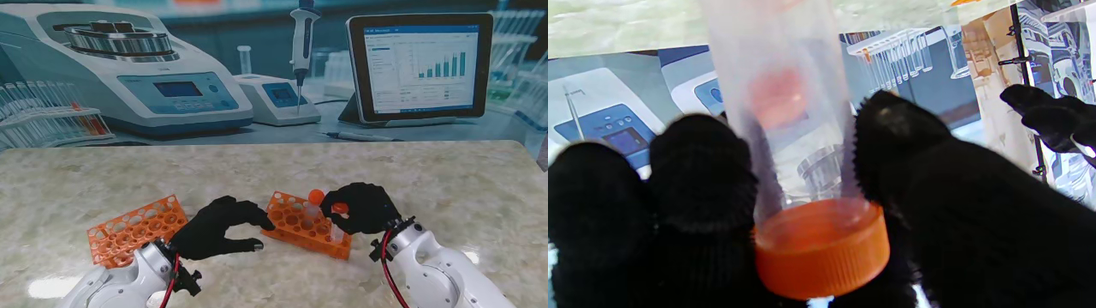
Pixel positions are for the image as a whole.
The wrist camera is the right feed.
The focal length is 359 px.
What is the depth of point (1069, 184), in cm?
183.1
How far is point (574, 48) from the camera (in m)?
0.364
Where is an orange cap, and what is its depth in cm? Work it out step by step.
Pixel: (820, 250)
Edge pixels: (755, 260), (888, 238)
Size in pixels = √((888 - 755)² + (260 - 238)²) = 135 px
Actual size ≈ 3.6 cm
Distance = focal length · actual size / size in pixels = 359 · 3.6 / 135 = 9.6 cm
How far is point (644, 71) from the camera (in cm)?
56.1
